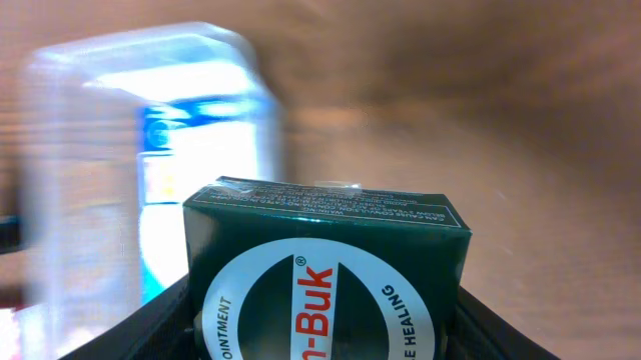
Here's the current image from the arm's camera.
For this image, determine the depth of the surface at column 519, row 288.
23.0 cm
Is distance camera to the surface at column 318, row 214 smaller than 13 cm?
Yes
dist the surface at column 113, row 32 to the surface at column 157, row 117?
13.1 cm
